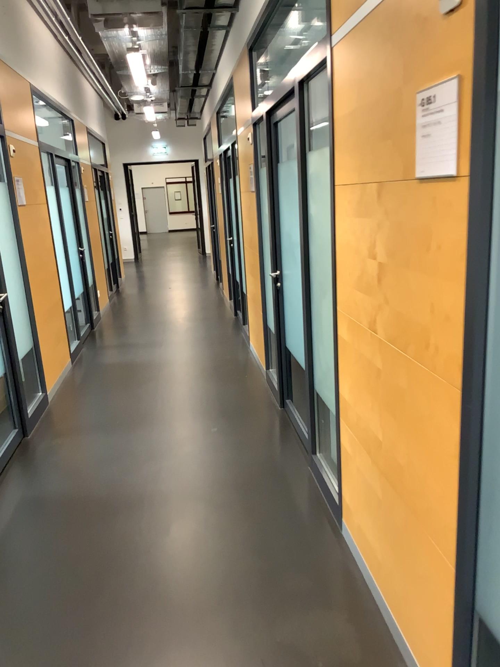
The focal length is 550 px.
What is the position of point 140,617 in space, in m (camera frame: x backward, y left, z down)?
(-2.13, 0.42, 1.12)

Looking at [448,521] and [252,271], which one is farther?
[252,271]

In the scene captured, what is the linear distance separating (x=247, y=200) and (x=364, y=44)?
9.08ft

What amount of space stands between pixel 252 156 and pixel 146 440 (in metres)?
2.28

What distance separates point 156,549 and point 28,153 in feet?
10.4

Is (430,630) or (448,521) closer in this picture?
(448,521)

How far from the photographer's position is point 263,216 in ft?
14.3

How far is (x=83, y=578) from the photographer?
2.36 meters

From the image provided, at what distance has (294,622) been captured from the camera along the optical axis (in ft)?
6.77

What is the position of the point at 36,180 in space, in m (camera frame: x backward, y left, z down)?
(-4.36, 1.68, -1.16)

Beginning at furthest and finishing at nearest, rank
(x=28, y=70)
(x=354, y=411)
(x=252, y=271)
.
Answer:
(x=28, y=70) → (x=252, y=271) → (x=354, y=411)

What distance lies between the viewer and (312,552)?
7.98 feet

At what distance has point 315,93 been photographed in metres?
2.92

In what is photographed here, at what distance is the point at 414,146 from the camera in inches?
55.9

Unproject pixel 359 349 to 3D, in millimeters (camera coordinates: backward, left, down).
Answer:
(-2051, -411, 85)

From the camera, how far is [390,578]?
1.94 meters

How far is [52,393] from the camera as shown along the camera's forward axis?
4.60 metres

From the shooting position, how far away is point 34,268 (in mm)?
4336

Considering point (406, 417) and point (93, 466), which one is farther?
point (93, 466)

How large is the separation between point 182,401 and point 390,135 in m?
3.08

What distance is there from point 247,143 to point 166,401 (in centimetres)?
212

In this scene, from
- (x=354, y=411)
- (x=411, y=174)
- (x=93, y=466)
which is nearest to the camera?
(x=411, y=174)

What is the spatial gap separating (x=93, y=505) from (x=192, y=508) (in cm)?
54
